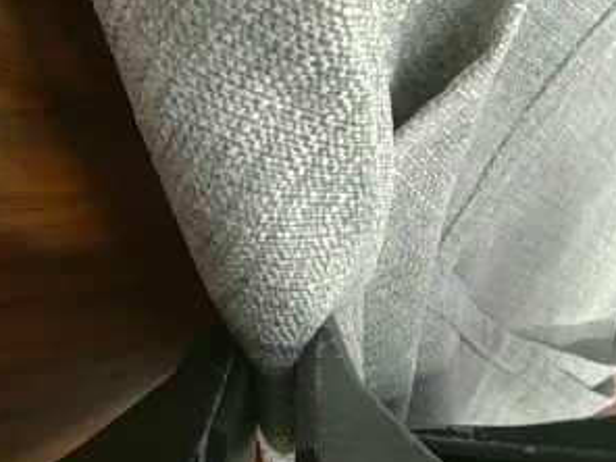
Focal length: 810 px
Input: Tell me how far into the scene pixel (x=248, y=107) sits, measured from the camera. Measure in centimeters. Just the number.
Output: 10
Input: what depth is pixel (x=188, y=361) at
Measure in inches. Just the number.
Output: 5
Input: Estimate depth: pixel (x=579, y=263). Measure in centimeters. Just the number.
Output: 24
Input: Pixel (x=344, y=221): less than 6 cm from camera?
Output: Nope
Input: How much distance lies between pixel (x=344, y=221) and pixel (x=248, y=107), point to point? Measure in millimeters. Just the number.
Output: 24
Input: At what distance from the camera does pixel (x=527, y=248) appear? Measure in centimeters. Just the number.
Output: 21
